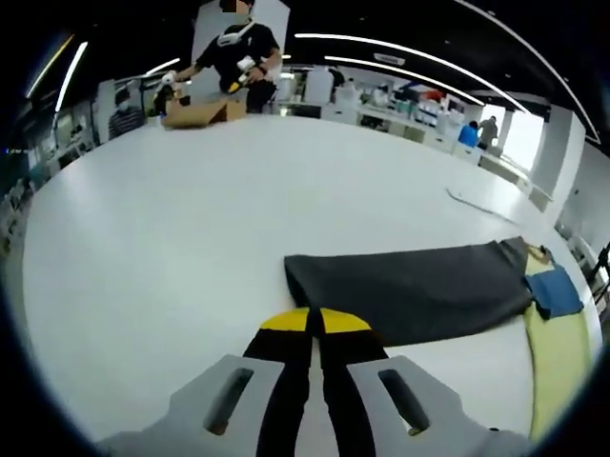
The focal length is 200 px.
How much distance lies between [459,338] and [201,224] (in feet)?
0.950

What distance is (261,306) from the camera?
142mm

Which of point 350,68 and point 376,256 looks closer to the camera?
point 376,256

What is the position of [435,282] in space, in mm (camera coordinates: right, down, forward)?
(121, 58, 170)

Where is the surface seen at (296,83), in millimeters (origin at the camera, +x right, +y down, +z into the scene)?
(-199, -1663, 1966)

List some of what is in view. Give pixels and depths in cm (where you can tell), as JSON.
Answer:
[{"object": "grey sleeve", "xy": [411, 290], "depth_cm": 16.2}, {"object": "thin pale strip", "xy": [477, 206], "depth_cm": 34.2}, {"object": "table", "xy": [191, 218], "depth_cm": 21.4}, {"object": "blue sleeve", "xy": [554, 290]}, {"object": "person", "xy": [238, 53]}, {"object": "cardboard box", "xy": [200, 111], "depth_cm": 63.7}]

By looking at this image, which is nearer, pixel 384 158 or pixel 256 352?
pixel 256 352

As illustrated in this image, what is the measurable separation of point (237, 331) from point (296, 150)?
0.409 meters

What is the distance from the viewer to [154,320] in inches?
4.30

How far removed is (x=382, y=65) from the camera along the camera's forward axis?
170.91 inches

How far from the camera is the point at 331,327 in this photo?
8.9 cm

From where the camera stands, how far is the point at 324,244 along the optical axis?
0.206 meters

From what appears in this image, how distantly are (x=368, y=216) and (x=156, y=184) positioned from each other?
35.7 cm

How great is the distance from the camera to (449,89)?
399.6 centimetres

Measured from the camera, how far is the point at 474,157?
5.652 feet

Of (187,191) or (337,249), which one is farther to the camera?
(187,191)

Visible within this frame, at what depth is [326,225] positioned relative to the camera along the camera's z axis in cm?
23.2

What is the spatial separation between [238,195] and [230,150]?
0.226 m
